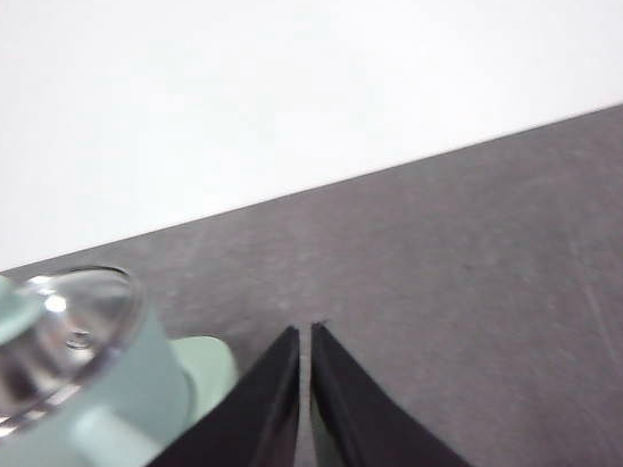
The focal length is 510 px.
> Which is the far one, the spot at (x=227, y=143) or the spot at (x=275, y=244)?
the spot at (x=227, y=143)
> From where this photo was taken, how far away is the spot at (x=189, y=158), in centimeters? Roughly is fine.
around 76 cm
> How far does the spot at (x=511, y=267) lie from the point of view of this shot, in centimeters? Roughly is fine.
around 47 cm
> Out of the spot at (x=374, y=333) and the spot at (x=80, y=286), which one is the farther away?
the spot at (x=374, y=333)
> Give me the range from the camera to the spot at (x=47, y=59). (Unit: centimeters) Roughly is fine.
around 70 cm
> distance from the spot at (x=189, y=158) to the spot at (x=47, y=59), in centimeters? Roughly is fine.
around 23 cm
